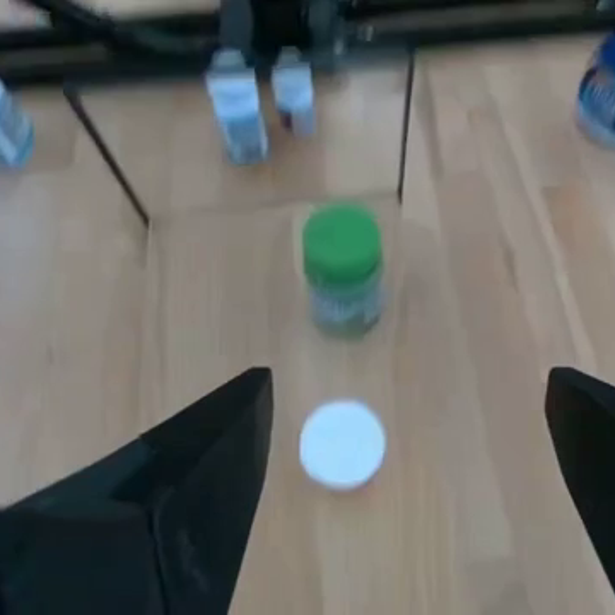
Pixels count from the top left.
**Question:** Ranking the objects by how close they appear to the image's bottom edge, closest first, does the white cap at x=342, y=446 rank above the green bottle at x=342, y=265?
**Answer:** Yes

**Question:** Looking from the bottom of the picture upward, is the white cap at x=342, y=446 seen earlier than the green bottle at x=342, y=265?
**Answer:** Yes

